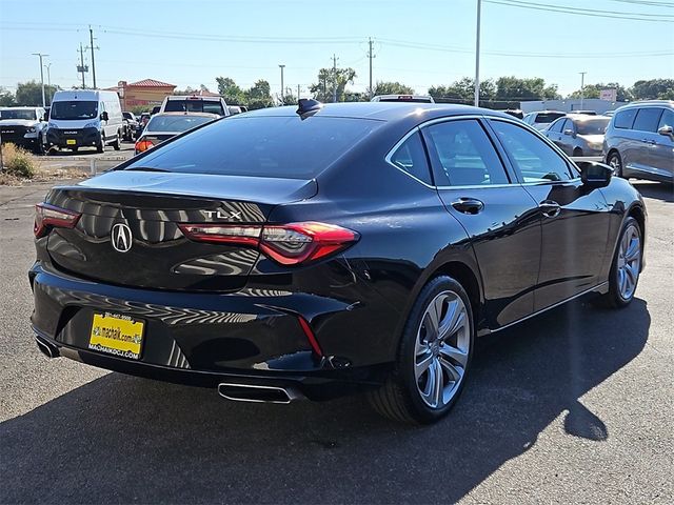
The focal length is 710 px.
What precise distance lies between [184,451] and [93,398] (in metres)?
0.91

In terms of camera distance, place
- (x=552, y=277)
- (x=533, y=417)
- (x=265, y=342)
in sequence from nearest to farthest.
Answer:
(x=265, y=342)
(x=533, y=417)
(x=552, y=277)

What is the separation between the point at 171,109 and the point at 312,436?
1715 cm

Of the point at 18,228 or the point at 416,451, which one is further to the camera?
the point at 18,228

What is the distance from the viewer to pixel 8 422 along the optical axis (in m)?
3.63

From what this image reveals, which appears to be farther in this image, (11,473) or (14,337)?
(14,337)

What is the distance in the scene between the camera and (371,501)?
289 centimetres

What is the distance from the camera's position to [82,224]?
3.31m

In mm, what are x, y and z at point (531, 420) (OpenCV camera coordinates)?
(1002, 866, 3674)

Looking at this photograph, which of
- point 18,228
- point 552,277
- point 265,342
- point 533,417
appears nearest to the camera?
point 265,342

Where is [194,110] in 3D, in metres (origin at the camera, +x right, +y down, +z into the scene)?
(-3.85, -3.82, 19.20)

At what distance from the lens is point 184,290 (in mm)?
3039

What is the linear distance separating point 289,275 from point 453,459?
1170mm

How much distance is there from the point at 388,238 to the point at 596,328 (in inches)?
106

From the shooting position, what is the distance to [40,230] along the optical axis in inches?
141

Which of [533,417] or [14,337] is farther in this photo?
[14,337]

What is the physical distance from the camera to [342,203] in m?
3.21

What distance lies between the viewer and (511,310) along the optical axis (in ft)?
14.0

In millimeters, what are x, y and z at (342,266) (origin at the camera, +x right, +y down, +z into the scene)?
(25, 60, 3031)

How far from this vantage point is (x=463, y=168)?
4078mm

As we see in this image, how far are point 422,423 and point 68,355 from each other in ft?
5.70

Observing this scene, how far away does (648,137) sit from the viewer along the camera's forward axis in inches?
561

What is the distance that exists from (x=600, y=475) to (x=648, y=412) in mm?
840
